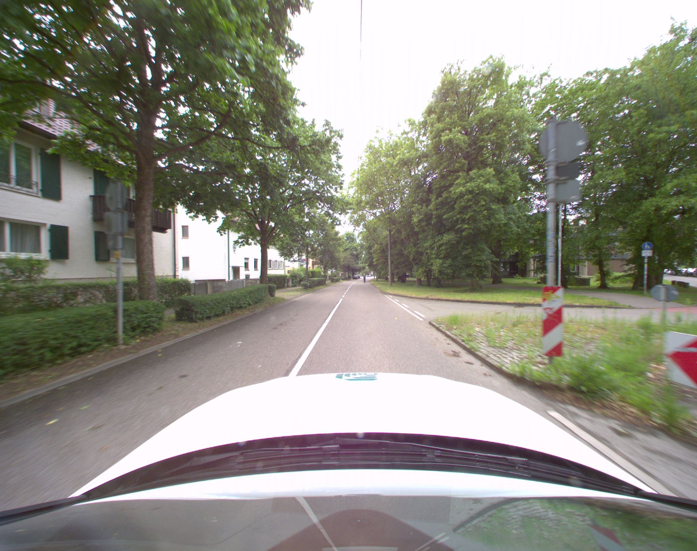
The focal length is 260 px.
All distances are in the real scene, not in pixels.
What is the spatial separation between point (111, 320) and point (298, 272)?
3124cm

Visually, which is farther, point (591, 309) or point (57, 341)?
point (591, 309)

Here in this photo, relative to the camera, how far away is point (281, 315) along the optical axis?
1033 centimetres

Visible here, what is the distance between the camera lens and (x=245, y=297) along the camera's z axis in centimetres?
1099

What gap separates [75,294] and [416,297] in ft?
52.2

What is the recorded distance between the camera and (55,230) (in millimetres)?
10365

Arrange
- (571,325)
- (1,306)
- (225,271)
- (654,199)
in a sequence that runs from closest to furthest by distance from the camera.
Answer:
1. (571,325)
2. (1,306)
3. (654,199)
4. (225,271)

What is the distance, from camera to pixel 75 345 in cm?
448

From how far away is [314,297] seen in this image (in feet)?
61.1

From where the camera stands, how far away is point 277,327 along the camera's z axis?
7814 millimetres

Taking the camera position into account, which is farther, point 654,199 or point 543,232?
point 543,232

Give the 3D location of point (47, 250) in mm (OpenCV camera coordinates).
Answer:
(-11981, -894, 10200)

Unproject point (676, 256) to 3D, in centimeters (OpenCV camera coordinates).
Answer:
(1867, -100, 1506)

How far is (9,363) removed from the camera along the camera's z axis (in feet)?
11.9

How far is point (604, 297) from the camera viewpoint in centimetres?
1288

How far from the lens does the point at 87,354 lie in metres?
4.76

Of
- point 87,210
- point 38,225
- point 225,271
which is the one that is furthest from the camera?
point 225,271

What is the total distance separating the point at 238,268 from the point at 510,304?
23.1m

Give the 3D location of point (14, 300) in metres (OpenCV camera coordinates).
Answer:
(-9.51, 0.74, 7.32)

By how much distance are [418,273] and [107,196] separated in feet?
78.9

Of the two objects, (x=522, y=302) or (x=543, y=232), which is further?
(x=543, y=232)

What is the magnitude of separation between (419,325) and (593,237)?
16229 mm

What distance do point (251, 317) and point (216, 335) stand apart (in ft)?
9.82
